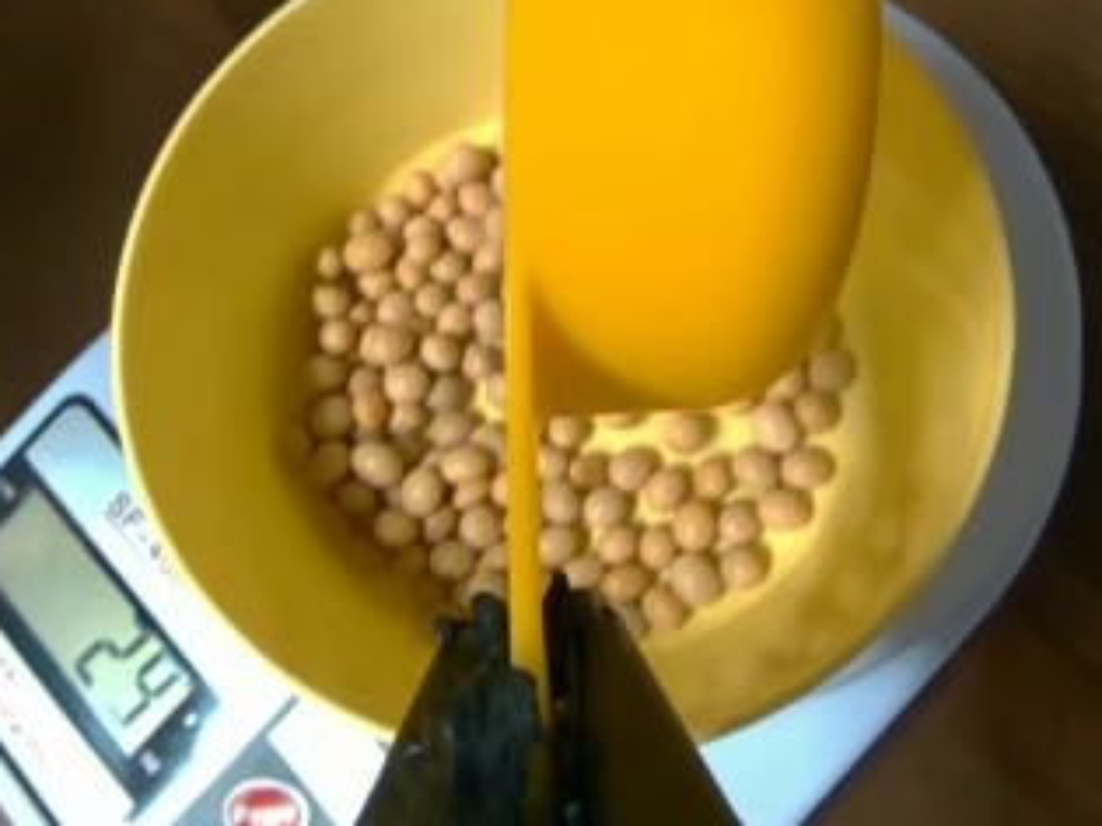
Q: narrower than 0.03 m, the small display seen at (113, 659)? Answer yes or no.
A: yes
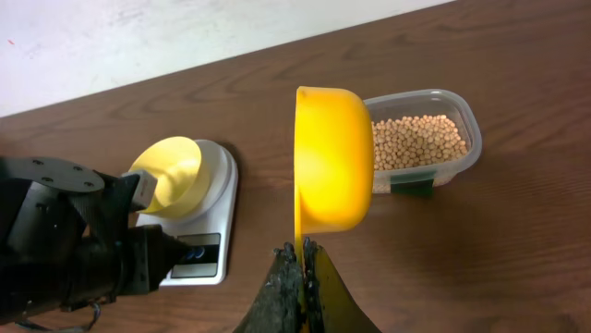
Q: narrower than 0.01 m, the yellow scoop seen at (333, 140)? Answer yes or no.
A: no
